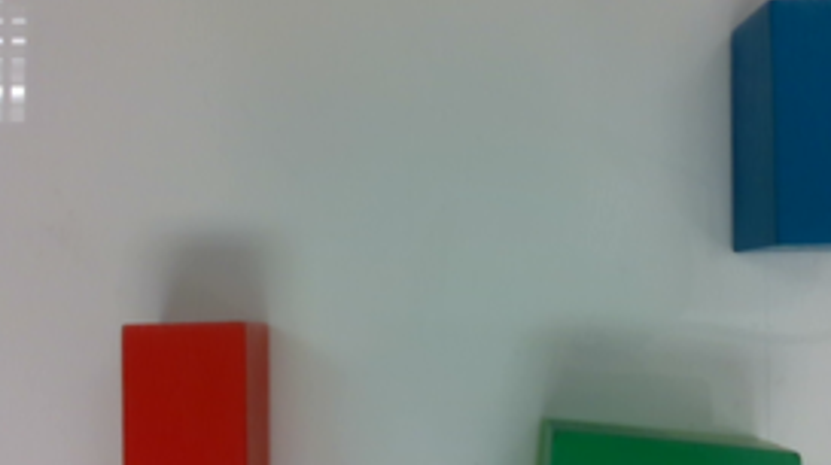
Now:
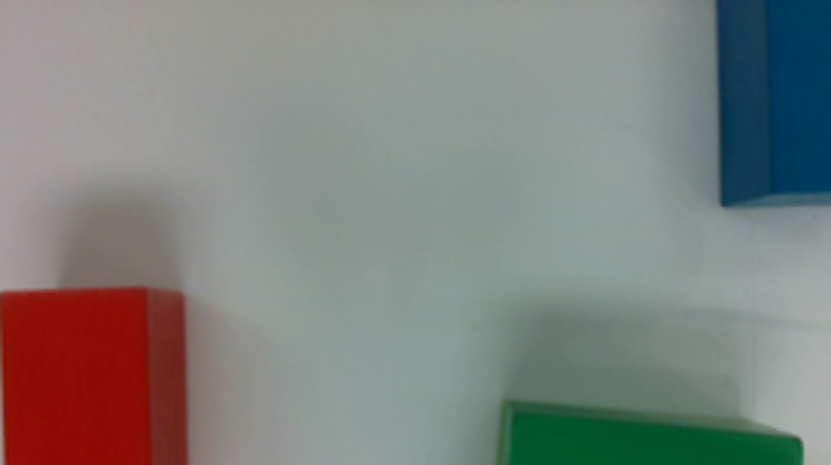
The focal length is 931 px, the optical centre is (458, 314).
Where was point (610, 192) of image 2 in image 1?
[635, 238]
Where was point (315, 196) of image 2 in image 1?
[379, 240]
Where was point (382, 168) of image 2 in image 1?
[437, 217]
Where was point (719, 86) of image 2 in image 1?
[731, 147]
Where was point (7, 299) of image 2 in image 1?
[129, 331]
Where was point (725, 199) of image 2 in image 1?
[737, 245]
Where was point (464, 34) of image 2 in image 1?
[509, 102]
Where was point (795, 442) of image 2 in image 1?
[795, 456]
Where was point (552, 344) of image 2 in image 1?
[584, 370]
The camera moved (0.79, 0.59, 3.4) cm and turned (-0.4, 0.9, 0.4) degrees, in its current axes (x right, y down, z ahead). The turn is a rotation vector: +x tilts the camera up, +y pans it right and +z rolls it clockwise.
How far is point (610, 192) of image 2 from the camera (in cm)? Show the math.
Same point in image 1: (635, 238)
Lens distortion: small
Corrected for the turn = (635, 238) rotated by (0.4, -0.9, -0.4) degrees = (619, 230)
Shift in y = 230 - 192 = 38 px
Pixels from centre = 230 - 314 = -84 px
Depth = (focal length * move down - pixels from centre * move ahead) / shift = (931 * 0.59 - (-84) * 3.4) / 38 = (549.29 - (-285.6)) / 38 = 834.89 / 38 = 22.0 cm
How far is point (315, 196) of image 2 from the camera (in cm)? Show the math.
Same point in image 1: (379, 240)
Lens distortion: small
Corrected for the turn = (379, 240) rotated by (0.4, -0.9, -0.4) degrees = (364, 234)
Shift in x = 364 - 315 = 49 px
Pixels from centre = 364 - 458 = -94 px
Depth = (focal length * move right - pixels from centre * move ahead) / shift = (931 * 0.79 - (-94) * 3.4) / 49 = (735.49 - (-319.6)) / 49 = 1055.09 / 49 = 21.5 cm
